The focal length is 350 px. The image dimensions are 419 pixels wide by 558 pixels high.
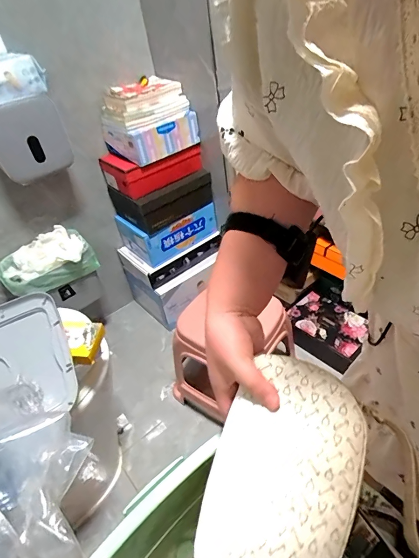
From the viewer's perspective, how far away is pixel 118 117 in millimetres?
1244

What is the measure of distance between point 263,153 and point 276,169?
0.094ft

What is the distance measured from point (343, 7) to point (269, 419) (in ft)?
1.01

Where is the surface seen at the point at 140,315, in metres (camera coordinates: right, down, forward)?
(-0.293, 0.154, 1.521)

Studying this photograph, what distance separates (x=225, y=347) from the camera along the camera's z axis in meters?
0.34

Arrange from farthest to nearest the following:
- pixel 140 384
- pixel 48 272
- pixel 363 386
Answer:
1. pixel 140 384
2. pixel 48 272
3. pixel 363 386

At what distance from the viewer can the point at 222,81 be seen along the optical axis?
1.04 meters

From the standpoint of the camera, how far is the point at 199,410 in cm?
115.4

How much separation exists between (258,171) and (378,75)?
176 mm

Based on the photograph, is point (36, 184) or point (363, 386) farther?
point (36, 184)

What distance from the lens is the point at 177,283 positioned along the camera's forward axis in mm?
1362

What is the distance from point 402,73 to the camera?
7.01 inches

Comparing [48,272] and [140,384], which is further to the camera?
[140,384]

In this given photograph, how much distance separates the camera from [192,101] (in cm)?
120.5

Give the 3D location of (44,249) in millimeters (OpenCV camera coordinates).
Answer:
(-534, -95, 1161)

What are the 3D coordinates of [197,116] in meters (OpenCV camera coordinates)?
(-0.040, -0.563, 1.219)

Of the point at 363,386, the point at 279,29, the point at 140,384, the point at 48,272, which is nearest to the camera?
the point at 279,29

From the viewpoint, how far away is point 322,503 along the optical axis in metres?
0.29

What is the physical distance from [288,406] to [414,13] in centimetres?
29.3

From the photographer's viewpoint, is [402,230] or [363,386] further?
[363,386]

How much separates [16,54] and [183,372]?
106.1 cm

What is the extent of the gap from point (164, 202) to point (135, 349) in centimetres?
57.7

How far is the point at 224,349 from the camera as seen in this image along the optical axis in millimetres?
343
